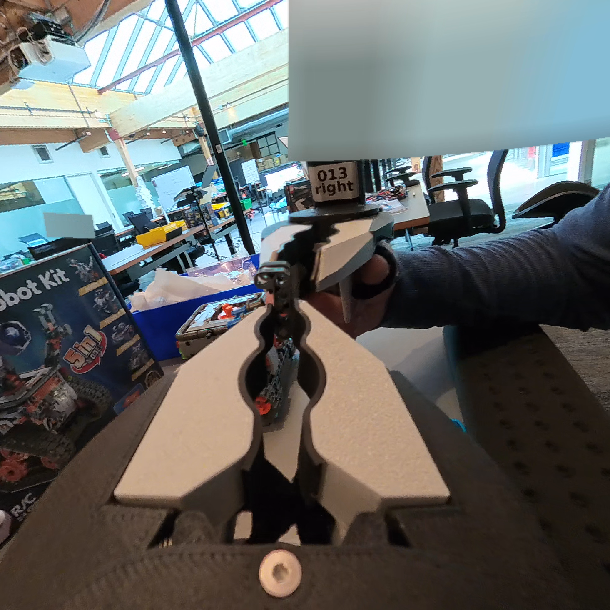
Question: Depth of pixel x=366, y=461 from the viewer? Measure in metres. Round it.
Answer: 0.07 m

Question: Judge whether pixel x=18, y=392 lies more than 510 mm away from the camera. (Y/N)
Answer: N

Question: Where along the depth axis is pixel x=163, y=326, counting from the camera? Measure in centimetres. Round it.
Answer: 55 cm

